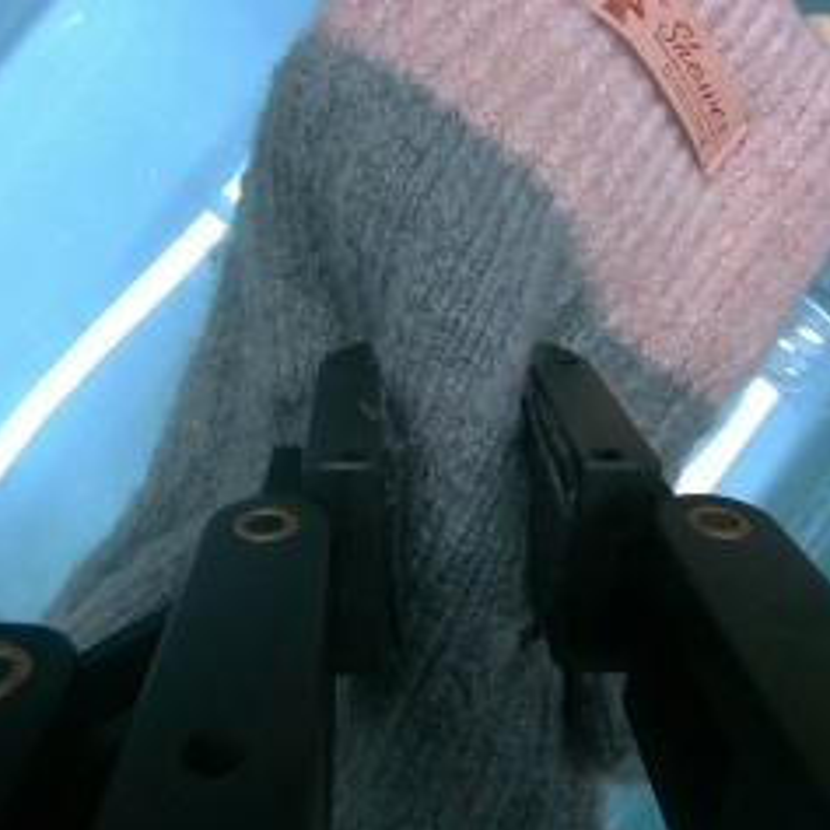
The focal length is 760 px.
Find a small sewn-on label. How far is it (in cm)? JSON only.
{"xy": [716, 113], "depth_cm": 11.6}
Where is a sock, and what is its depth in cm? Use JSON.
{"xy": [446, 236], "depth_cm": 10.1}
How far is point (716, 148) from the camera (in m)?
0.12
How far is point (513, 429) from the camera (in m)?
0.10
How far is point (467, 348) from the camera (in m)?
0.10
